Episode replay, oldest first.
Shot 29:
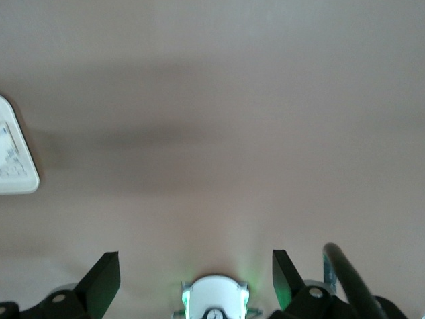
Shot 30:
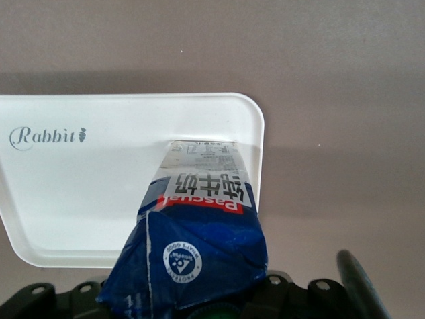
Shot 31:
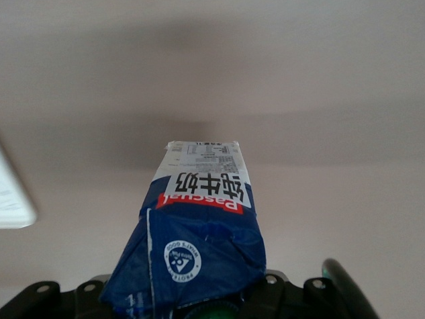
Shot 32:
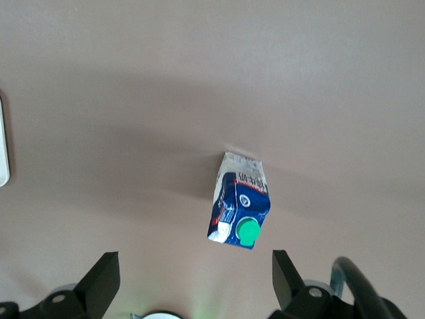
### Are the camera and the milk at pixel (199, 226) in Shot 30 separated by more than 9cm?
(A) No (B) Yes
(B)

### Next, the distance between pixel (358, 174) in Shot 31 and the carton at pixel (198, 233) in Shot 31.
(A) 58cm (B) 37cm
(B)

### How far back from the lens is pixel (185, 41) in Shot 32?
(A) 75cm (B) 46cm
(B)

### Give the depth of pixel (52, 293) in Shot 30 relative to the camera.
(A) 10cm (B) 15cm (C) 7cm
(A)

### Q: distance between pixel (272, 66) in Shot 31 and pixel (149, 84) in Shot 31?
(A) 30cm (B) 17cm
(B)

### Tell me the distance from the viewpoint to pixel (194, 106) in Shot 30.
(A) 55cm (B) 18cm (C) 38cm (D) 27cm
(D)

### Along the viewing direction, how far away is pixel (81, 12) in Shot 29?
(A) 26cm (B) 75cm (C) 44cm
(C)

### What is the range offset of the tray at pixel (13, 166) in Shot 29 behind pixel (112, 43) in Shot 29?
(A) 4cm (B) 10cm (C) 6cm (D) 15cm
(B)

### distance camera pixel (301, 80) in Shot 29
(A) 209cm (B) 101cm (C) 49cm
(C)

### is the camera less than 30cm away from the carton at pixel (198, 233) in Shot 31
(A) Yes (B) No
(A)

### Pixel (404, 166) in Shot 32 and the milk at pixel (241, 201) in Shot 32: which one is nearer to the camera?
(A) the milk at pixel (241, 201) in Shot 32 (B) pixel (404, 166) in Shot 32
(A)

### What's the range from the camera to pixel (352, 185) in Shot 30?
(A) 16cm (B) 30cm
(B)

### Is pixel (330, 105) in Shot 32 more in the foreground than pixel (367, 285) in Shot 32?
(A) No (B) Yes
(A)

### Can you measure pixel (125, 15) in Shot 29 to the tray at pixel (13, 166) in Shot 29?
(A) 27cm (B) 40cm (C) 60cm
(B)

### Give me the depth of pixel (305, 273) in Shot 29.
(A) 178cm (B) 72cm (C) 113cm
(B)

